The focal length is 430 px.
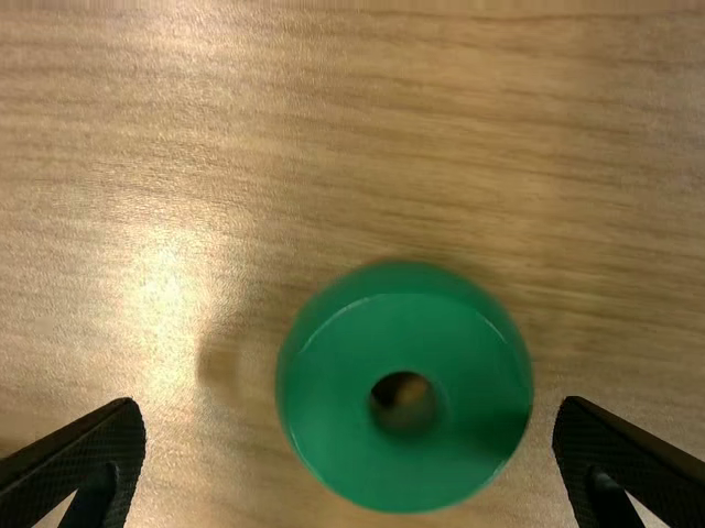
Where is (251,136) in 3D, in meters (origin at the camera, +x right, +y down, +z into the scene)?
(-0.022, -0.031, 0.101)

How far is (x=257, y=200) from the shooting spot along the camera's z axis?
10.3 cm

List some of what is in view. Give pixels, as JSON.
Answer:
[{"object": "dark green ring", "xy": [329, 407]}]

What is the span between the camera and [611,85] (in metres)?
0.095

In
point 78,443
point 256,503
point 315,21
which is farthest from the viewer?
point 256,503

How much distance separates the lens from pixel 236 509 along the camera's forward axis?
0.118 meters

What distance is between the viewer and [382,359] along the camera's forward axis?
88mm

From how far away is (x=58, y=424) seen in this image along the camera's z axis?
0.383 feet

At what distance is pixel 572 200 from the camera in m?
0.099

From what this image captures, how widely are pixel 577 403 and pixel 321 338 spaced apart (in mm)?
53

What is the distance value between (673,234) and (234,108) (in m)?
0.108

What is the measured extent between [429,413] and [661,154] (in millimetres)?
79

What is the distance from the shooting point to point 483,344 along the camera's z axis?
8.7 cm

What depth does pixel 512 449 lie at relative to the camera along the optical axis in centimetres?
9.0

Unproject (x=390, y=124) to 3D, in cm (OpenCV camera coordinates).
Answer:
(1.0, -3.3, 9.9)

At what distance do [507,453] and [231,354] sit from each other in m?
0.069

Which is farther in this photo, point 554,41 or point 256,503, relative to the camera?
point 256,503
